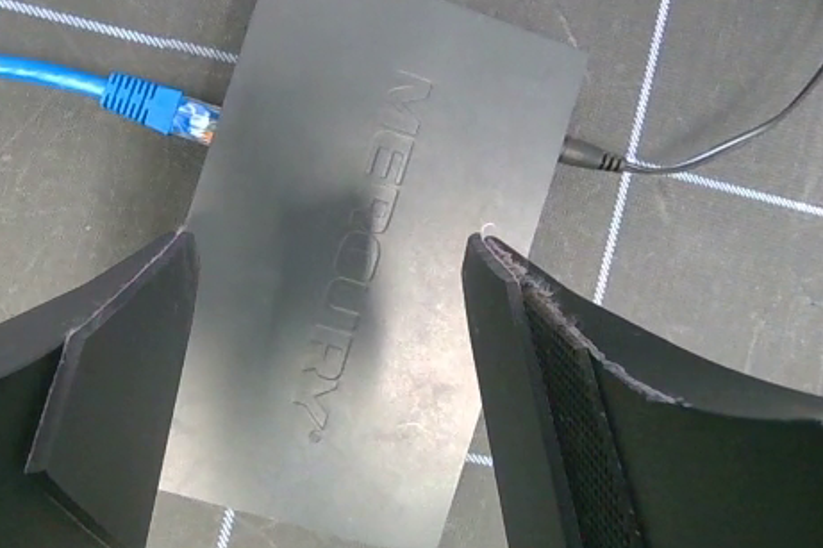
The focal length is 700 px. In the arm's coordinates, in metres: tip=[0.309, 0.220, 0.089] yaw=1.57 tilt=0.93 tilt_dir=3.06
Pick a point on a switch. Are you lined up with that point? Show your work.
Switch: at (382, 193)
Going straight down, the gripper lands at: (312, 246)
Error right in the picture: about 0.020 m
Error up in the picture: about 0.015 m
Picture right, in the arm's axes = (cos(yaw), sin(yaw)) = (cos(1.57), sin(1.57)) = (0.001, 1.000)
Picture up, in the arm's axes = (-sin(yaw), cos(yaw)) = (-1.000, 0.001)
Move = error right * picture right + error up * picture up = 0.020 * (0.001, 1.000) + 0.015 * (-1.000, 0.001) = (-0.015, 0.020) m
Target = tip + move = (0.309, 0.220) + (-0.015, 0.020) = (0.294, 0.240) m
Distance to move = sqrt((-0.015)^2 + 0.020^2) = 0.025 m
Lined up (within 0.02 m)? 0.025 >= 0.02, so no
